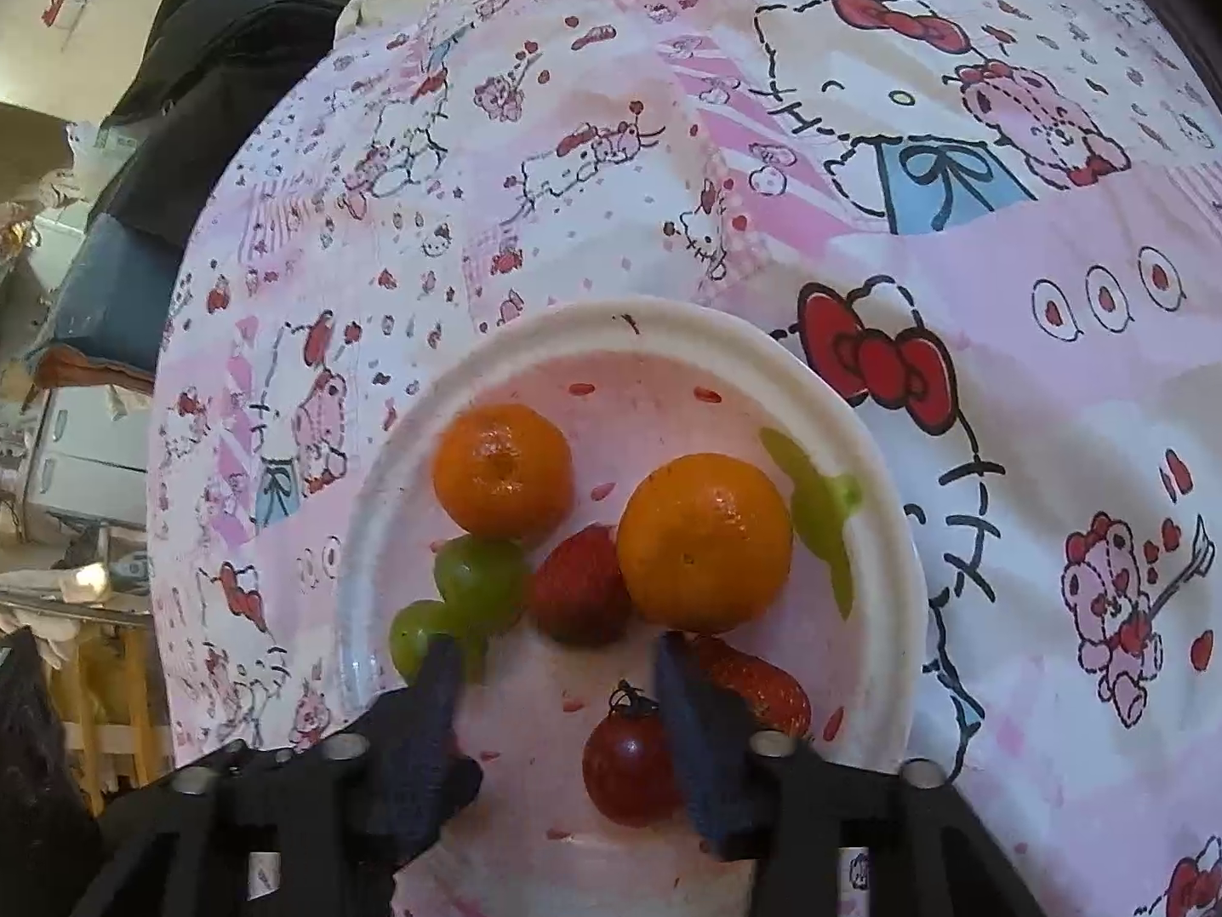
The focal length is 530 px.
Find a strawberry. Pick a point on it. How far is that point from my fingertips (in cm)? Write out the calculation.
Where the fingertips would meet: at (559, 657), depth ~ 12.9 cm
Strawberry: at (582, 582), depth ~ 13.8 cm
Ahead = object depth - fingertip depth = 13.8 - 12.9 = 0.9 cm
Right of the fingertips ~ 0.6 cm
Down from the fingertips ~ -1.8 cm
Total distance = sqrt(ahead**2 + right**2 + down**2) = sqrt(0.9**2 + 0.6**2 + (-1.8)**2) = 2.1 cm
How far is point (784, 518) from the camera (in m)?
0.112
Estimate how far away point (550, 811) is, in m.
0.154
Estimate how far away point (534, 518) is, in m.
0.157
